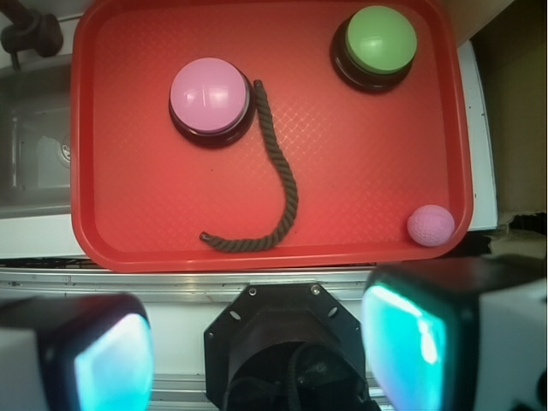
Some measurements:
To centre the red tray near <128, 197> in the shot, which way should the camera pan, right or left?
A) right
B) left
B

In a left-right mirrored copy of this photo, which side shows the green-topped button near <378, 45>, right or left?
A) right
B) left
B

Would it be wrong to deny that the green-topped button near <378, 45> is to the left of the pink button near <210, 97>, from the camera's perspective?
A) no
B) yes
A

